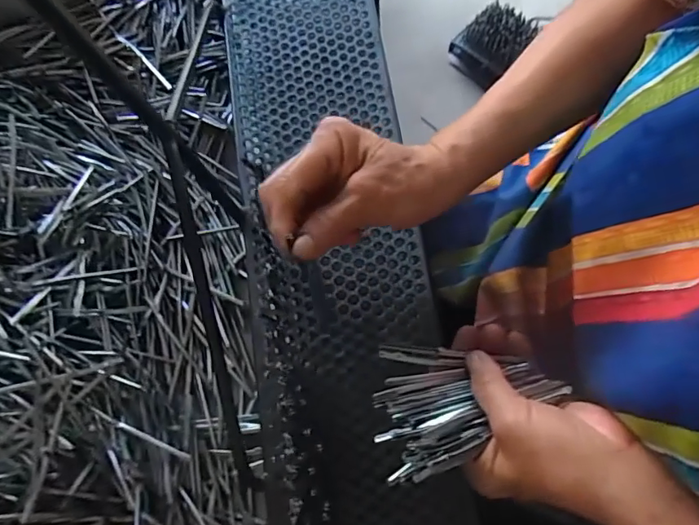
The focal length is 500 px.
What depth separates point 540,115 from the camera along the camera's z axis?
1.063 ft

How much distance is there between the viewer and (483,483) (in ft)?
0.980

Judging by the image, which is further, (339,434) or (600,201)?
(339,434)

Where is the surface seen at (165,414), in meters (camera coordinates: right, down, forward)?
(-0.164, 0.136, 0.446)

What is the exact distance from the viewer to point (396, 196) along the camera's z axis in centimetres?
29.0

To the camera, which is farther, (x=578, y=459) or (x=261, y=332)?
(x=261, y=332)

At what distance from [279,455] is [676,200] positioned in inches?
13.95

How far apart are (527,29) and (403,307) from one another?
0.862 metres

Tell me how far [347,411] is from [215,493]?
132 mm

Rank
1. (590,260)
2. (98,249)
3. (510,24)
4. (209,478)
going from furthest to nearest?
(510,24)
(98,249)
(209,478)
(590,260)

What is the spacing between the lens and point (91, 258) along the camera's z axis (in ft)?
1.547

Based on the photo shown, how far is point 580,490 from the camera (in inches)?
10.16

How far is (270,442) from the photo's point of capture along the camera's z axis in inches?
17.22

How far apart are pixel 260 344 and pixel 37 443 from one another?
191 millimetres

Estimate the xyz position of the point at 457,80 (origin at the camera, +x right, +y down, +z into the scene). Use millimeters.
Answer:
(300, -506, 1389)

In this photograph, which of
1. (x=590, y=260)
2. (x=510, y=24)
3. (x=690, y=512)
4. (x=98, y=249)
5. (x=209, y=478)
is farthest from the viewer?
(x=510, y=24)

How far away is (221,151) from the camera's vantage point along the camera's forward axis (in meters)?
0.540

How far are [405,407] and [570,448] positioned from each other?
0.099 m

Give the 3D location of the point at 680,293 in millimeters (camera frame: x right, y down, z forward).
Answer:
(154, 14, 233)

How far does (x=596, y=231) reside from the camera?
27.7 centimetres

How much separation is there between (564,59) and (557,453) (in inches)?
9.38

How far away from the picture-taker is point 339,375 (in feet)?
1.539

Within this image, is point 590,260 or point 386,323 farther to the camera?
point 386,323
